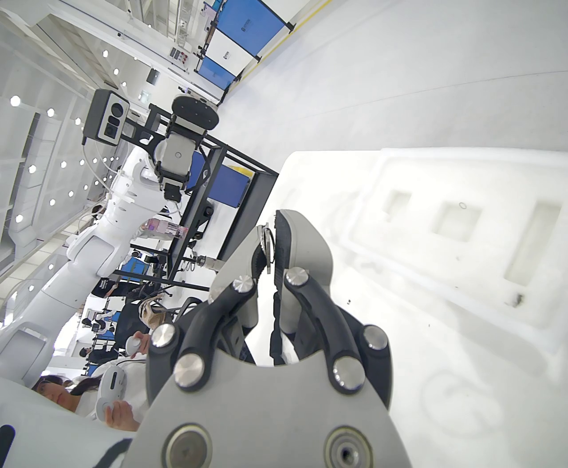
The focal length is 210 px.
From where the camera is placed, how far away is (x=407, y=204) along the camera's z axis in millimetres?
344

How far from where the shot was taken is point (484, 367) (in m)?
0.224

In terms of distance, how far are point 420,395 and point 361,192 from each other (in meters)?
0.335

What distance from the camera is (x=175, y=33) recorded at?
4174mm

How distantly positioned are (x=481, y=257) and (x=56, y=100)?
573.7 cm

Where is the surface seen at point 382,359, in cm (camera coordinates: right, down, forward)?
(3.3, 4.3, 6.4)

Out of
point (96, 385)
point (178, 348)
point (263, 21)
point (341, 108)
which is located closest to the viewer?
point (178, 348)

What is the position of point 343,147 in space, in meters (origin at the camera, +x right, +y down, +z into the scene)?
(0.431, -0.503, 1.389)

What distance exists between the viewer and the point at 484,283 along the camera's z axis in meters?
0.232

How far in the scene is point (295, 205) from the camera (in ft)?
2.104

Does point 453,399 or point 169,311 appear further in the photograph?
point 169,311

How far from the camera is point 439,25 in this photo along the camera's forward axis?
104.8 centimetres

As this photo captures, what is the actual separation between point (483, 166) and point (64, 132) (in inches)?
239.02

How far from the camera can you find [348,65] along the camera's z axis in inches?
64.08

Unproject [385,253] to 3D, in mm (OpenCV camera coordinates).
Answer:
(174, 49, 338)

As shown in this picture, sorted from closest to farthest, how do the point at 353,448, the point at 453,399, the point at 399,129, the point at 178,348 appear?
the point at 353,448 < the point at 178,348 < the point at 453,399 < the point at 399,129

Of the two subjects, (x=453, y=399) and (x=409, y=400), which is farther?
(x=409, y=400)

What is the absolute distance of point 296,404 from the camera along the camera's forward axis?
5.2 cm

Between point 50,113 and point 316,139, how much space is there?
4845mm

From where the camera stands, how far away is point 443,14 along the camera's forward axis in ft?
3.435

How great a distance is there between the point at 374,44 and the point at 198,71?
410.9cm

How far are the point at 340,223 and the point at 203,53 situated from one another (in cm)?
490.2

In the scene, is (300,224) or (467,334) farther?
(467,334)
